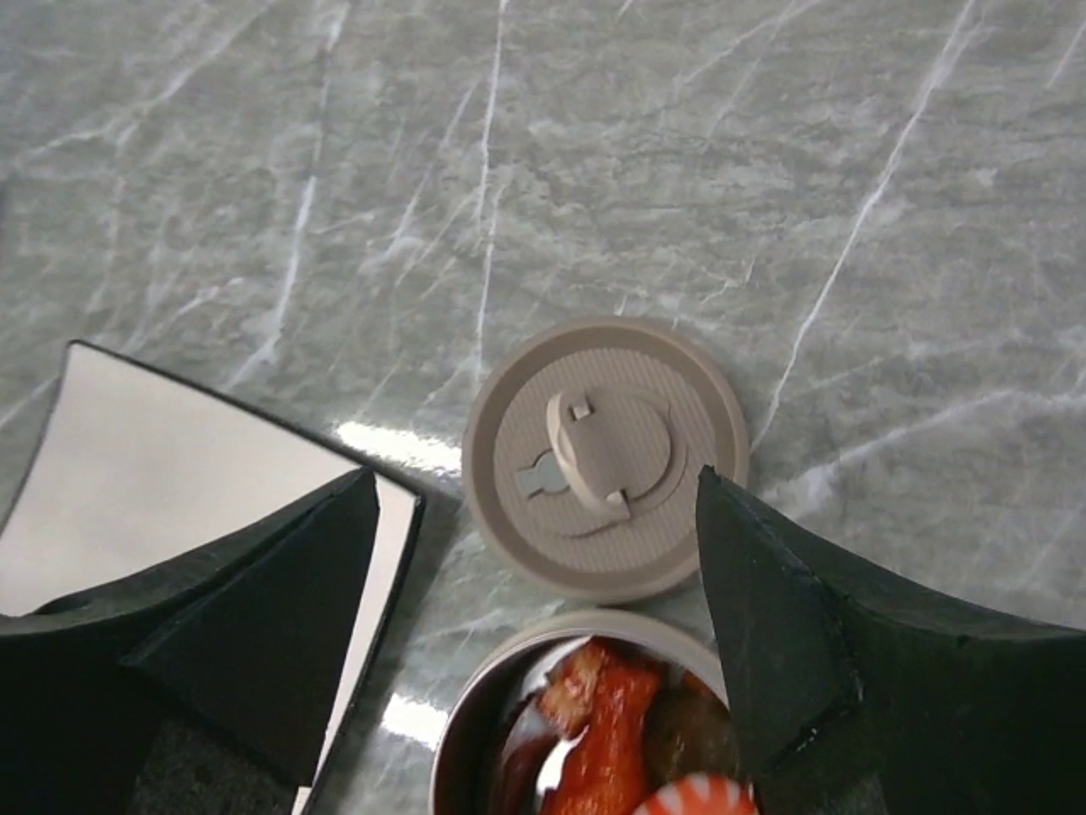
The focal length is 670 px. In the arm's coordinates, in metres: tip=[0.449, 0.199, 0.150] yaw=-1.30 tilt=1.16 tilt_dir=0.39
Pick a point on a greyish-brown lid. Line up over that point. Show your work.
Greyish-brown lid: at (598, 425)
Spot straight below the gripper: (624, 529)
Offset right in the picture: about -0.009 m
Offset up in the picture: about 0.041 m
Picture right, in the arm's axes = (cos(yaw), sin(yaw)) = (cos(-1.30), sin(-1.30)) = (0.267, -0.964)
Picture up, in the arm's axes = (-sin(yaw), cos(yaw)) = (0.964, 0.267)
Move = offset right * picture right + offset up * picture up = -0.009 * (0.267, -0.964) + 0.041 * (0.964, 0.267) = (0.037, 0.020) m
Target = tip + move = (0.449, 0.199) + (0.037, 0.020) = (0.486, 0.219) m
Length of the move = sqrt(0.037^2 + 0.020^2) = 0.042 m
Already lined up (within 0.02 m)? 0.042 >= 0.02, so no
